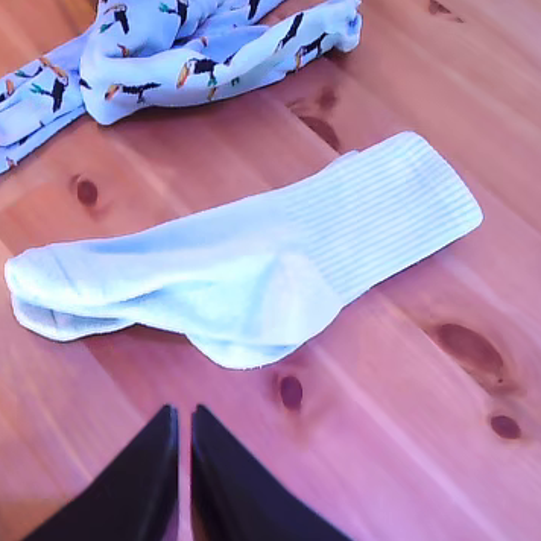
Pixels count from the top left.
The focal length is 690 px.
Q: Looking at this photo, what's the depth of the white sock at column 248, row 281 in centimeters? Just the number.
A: 32.4
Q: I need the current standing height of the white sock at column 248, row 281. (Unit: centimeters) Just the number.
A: 7.0
